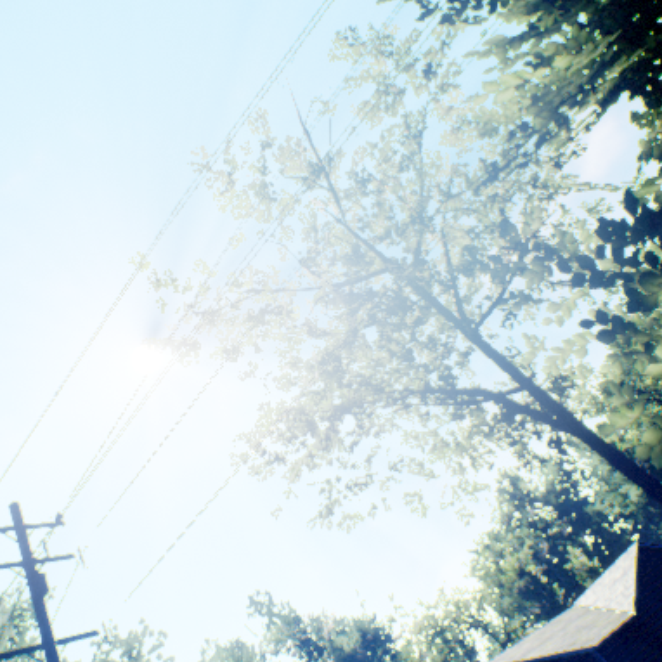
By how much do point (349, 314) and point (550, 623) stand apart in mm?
23467

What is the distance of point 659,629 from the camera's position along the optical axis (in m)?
28.5

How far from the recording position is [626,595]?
29.5 meters

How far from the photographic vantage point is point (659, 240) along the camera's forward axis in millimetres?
2396

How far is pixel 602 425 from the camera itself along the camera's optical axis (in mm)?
1796

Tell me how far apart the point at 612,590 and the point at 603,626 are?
524cm

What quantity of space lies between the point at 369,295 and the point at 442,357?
21.2 feet

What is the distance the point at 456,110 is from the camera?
2166cm

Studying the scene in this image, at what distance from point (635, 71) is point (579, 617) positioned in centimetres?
3454

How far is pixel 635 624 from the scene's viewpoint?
1128 inches

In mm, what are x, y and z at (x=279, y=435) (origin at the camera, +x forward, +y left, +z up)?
(26259, 2634, -4847)

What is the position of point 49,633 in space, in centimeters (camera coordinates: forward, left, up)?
(956, 507, -535)

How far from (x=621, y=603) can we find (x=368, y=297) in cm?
2114

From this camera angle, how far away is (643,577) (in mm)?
31750

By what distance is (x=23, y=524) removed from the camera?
35.9ft

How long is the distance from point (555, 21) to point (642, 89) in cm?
48

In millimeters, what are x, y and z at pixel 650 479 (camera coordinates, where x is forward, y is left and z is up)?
(18690, -9612, -4472)

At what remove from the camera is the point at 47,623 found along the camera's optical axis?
9.68 m
